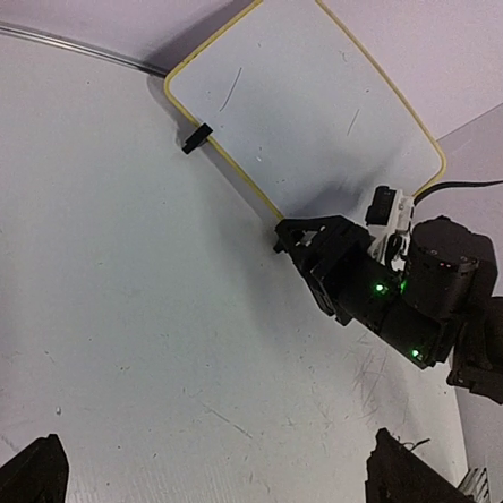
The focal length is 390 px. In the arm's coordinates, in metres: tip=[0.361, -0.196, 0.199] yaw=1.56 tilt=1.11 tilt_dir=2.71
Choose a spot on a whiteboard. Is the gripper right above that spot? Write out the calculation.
Whiteboard: pixel (308, 118)
Going straight down, the gripper lands at: (41, 448)
Error right in the image ≈ 0.183 m
Error up in the image ≈ 0.341 m
Image right, in the arm's axes = (cos(yaw), sin(yaw)) = (cos(1.56), sin(1.56)) = (0.011, 1.000)
Image up, in the arm's axes = (-sin(yaw), cos(yaw)) = (-1.000, 0.011)
Move = error right · image right + error up · image up = 0.183 · (0.011, 1.000) + 0.341 · (-1.000, 0.011) = (-0.339, 0.187) m
New position = tip + move = (0.361, -0.196) + (-0.339, 0.187) = (0.022, -0.009) m
Length of the move = √((-0.339)² + 0.187²) = 0.387 m
Lined up (within 0.02 m)? 0.387 ≥ 0.02, so no
